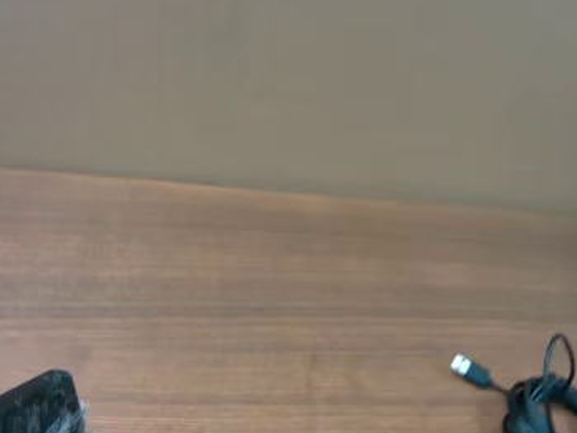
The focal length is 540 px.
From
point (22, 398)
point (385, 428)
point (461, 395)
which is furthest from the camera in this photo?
point (461, 395)

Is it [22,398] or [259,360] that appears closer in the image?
[22,398]

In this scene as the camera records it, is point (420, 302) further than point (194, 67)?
No

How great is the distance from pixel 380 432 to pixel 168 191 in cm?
37.9

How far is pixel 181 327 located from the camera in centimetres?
44.3

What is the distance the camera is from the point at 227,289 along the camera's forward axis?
0.492 m

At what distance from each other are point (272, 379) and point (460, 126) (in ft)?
1.344

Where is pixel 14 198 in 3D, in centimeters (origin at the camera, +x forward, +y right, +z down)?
(58.9, -28.3, -1.9)

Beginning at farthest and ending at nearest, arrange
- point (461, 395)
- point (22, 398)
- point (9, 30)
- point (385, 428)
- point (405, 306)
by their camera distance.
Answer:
1. point (9, 30)
2. point (405, 306)
3. point (461, 395)
4. point (385, 428)
5. point (22, 398)

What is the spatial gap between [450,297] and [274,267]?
0.175 metres

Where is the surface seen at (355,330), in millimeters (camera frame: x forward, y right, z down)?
(461, 59, 99)

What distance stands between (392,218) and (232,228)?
0.195 metres

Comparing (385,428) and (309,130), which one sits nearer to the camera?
(385,428)

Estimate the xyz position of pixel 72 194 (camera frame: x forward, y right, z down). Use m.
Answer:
(0.609, -0.232, -0.023)

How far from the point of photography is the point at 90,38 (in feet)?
1.924

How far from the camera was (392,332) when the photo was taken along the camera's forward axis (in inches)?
18.22

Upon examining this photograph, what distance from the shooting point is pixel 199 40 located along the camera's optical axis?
0.593 metres

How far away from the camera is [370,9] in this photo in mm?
582

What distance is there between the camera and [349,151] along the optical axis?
2.183ft

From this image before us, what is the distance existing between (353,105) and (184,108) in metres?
0.196

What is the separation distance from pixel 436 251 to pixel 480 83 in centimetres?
21.4

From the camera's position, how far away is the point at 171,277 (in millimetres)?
498

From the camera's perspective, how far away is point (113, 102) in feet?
2.039
